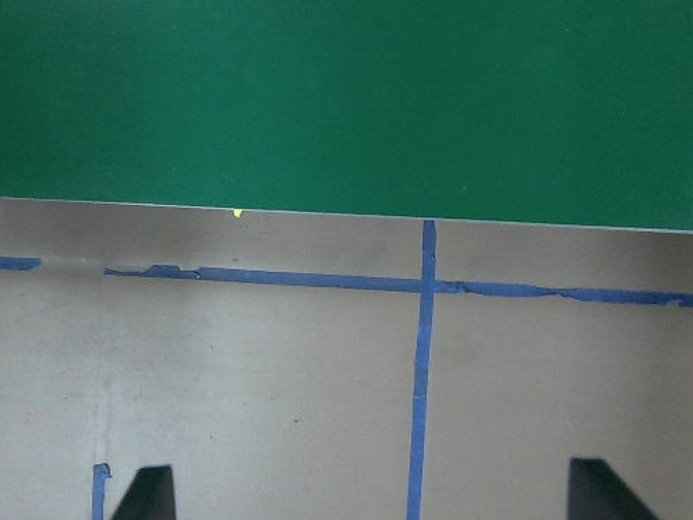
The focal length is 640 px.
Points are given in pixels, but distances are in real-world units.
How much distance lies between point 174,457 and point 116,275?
5.94 inches

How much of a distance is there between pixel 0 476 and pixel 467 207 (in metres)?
0.424

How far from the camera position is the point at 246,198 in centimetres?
41.7

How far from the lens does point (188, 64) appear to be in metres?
0.414

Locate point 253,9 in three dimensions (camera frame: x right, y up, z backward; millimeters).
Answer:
(-60, 162, -411)

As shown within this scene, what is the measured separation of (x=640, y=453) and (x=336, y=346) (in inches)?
9.42

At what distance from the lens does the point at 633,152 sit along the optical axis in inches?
16.06

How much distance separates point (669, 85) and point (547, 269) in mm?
150

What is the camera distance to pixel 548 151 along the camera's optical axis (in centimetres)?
40.9

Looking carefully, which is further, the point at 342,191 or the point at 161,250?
the point at 161,250

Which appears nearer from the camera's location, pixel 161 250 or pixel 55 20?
pixel 55 20

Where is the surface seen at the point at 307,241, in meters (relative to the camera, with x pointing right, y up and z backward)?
(-0.030, 0.014, -0.491)

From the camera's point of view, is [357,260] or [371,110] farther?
[357,260]

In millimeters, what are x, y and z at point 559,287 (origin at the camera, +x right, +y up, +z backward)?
(158, -21, -486)

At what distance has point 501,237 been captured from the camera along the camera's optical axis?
0.486 meters

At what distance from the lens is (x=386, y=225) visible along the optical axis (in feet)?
1.602

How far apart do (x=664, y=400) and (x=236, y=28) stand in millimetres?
405

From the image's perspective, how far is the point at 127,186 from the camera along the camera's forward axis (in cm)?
41.9

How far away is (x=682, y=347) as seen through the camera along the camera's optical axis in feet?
1.594

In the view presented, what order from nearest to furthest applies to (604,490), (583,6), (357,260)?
(604,490) < (583,6) < (357,260)

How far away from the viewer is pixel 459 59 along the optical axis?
40.9cm

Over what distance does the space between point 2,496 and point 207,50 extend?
1.282 ft

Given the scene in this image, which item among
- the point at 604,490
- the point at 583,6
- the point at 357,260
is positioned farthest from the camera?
the point at 357,260
